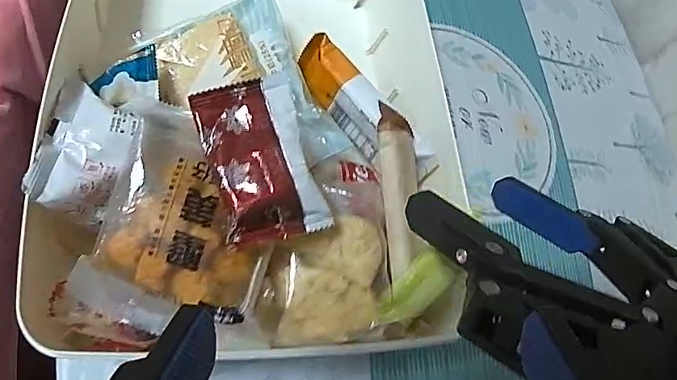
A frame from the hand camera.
Prompt: Guess the length of the red snack packet at column 246, row 124.
Response: ~8 centimetres

Prompt: How far should the jaws open to grab the red snack packet at column 246, row 124?
Response: ~4 centimetres

Prompt: Who is nearer to the camera, the bar wrapper at column 332, row 77 or the red snack packet at column 246, row 124?
Response: the red snack packet

